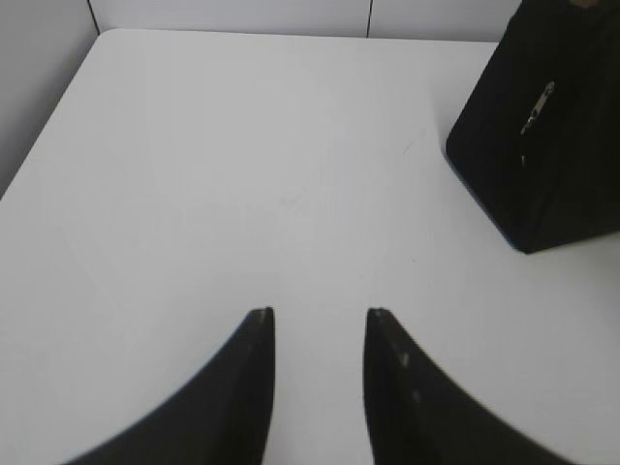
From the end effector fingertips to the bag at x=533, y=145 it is 34.4 cm.
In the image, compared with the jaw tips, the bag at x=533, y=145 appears higher.
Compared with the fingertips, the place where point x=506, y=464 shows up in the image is lower.
